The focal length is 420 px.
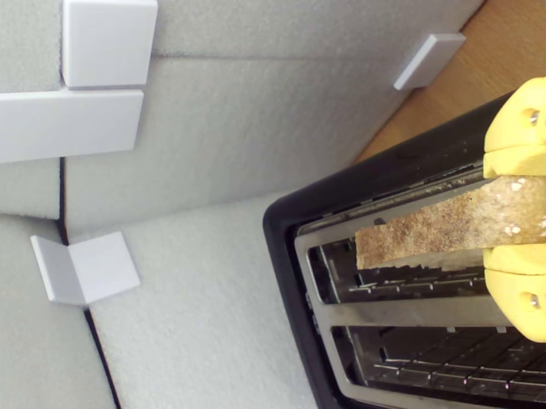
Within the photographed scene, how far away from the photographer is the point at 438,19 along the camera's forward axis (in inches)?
16.26

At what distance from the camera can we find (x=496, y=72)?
0.45 m

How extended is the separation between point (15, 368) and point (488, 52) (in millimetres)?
514

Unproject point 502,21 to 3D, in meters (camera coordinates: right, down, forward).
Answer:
(0.227, -0.182, 0.435)

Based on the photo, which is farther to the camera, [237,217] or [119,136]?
[237,217]

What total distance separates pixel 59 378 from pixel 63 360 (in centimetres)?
1.3

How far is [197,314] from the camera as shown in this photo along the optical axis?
41.3cm

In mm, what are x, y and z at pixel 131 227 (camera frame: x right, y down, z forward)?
(-142, 23, 421)

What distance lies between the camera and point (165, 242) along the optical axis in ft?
1.41

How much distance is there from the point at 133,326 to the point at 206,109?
0.20m

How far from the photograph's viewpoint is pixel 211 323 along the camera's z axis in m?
0.42

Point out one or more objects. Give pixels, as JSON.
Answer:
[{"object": "silver top plate", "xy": [406, 313]}, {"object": "bread", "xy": [451, 230]}]

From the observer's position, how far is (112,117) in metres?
0.30

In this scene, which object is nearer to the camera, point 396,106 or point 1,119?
point 1,119

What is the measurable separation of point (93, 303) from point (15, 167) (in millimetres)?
138

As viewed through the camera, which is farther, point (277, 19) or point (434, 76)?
point (434, 76)

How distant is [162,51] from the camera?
280 mm

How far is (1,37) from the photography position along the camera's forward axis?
218 millimetres
